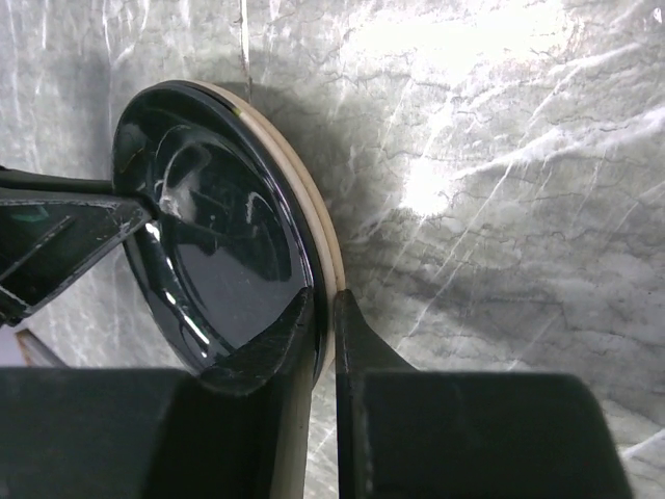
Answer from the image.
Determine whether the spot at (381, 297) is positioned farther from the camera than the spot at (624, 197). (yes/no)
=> Yes.
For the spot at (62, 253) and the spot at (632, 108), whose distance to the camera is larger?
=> The spot at (62, 253).
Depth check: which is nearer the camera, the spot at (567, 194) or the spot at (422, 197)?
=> The spot at (567, 194).
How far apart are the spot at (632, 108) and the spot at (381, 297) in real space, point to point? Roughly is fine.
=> 0.10 m.
